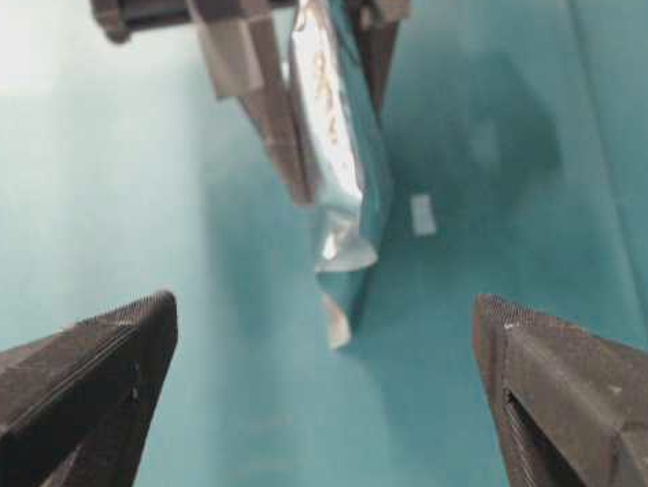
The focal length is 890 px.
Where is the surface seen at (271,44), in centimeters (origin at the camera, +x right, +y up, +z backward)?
(-1.8, 7.0, -32.0)

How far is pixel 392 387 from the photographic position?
0.38m

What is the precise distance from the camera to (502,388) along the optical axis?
134 millimetres

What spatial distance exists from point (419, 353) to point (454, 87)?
0.13m

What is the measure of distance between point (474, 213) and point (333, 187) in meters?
0.14

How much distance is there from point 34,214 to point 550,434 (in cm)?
33.4

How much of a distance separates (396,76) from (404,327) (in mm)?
122

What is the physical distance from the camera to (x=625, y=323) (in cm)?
38.2

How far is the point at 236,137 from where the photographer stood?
414 millimetres

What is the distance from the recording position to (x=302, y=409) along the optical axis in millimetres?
372

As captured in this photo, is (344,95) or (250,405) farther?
(250,405)

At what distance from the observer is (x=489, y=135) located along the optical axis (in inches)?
16.26

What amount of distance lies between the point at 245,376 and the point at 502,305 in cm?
25.0

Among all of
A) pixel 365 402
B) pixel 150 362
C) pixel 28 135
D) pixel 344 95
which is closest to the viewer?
pixel 150 362

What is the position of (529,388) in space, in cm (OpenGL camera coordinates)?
(2.8, -1.9, -11.9)

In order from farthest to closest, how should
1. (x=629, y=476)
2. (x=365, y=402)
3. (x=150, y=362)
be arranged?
(x=365, y=402) > (x=150, y=362) > (x=629, y=476)

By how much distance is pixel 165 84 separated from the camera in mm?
424

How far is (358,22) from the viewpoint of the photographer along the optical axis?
32.1cm

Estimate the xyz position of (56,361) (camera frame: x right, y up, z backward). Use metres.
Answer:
(-0.034, -0.015, -0.114)

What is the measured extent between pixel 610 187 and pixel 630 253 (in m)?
0.03

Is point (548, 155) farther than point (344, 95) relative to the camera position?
Yes

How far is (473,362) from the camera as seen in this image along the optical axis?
37.8 cm
